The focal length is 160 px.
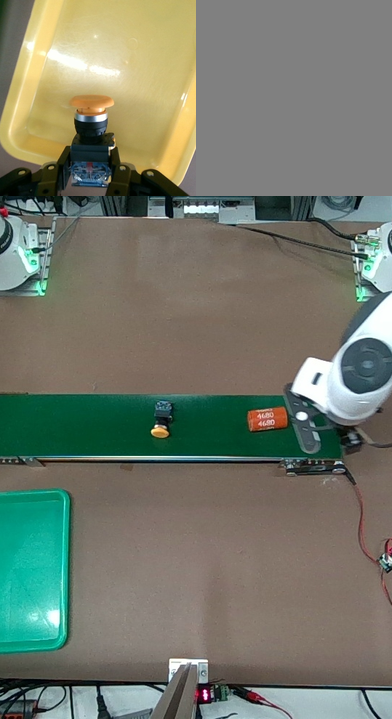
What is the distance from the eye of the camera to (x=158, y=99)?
237mm

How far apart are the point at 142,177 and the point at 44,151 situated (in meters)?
0.151

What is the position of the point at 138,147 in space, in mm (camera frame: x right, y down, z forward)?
(63, 77, 244)

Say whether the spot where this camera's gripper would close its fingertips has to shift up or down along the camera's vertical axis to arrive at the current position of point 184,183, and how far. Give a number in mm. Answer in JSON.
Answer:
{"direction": "down", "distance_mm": 82}

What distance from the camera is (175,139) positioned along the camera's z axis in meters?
0.239

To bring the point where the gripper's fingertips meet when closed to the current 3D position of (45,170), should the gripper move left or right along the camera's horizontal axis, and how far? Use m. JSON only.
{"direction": "left", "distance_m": 0.032}

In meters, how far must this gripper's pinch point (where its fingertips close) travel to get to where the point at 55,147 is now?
0.084

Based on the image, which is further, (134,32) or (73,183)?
(134,32)

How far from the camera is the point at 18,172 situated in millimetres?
109

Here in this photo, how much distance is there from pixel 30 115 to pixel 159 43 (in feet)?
0.700

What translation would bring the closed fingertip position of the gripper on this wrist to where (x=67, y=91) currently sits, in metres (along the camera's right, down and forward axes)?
(-0.038, -0.070, 0.063)

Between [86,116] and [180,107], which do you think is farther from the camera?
[180,107]

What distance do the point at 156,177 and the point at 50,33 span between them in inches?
7.91

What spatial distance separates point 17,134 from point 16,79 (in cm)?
7.4

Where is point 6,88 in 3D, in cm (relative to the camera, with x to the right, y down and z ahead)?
(-12.7, -1.4, 22.2)

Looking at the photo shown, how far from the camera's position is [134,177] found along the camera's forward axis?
111 millimetres

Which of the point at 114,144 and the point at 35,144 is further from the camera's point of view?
the point at 35,144

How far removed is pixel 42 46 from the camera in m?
0.204

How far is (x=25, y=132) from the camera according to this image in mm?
223

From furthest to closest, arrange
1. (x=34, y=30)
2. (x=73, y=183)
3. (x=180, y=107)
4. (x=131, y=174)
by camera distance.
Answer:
(x=180, y=107)
(x=34, y=30)
(x=73, y=183)
(x=131, y=174)

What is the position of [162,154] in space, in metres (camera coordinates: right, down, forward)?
(0.103, 0.091, 0.247)

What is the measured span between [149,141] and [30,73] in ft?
0.648

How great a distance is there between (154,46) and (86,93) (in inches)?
4.73

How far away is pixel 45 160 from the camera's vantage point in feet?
0.692

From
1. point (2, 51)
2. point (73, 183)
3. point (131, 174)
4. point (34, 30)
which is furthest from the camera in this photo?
point (2, 51)

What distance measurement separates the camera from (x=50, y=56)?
0.219 meters

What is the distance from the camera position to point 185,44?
9.04 inches
